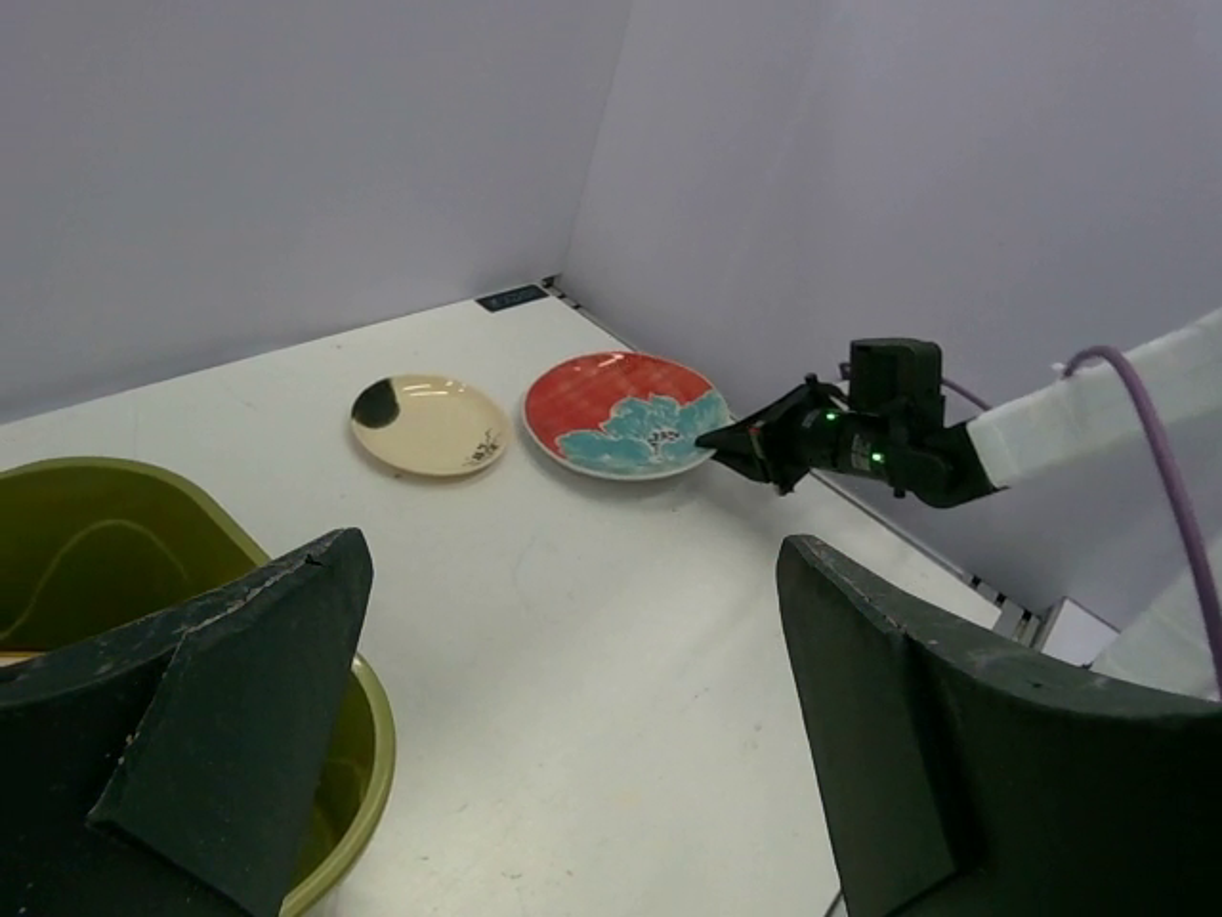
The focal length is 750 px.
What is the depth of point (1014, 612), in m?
0.787
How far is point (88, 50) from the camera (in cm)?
51.2
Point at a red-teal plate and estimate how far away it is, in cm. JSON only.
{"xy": [613, 415], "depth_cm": 82.4}
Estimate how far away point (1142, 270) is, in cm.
64.5
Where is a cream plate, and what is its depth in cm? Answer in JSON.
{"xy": [430, 425], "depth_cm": 74.2}
